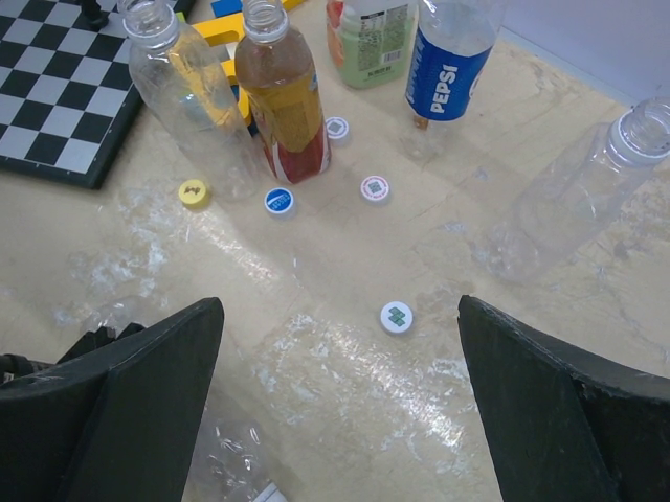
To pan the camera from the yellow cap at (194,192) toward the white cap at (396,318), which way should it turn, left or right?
right
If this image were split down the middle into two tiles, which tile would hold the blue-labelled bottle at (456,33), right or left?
right
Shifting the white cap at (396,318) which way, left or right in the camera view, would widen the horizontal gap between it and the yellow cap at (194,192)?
right
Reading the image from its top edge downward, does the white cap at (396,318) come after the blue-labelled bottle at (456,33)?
yes
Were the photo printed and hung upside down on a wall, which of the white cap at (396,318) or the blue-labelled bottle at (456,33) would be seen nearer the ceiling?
the white cap
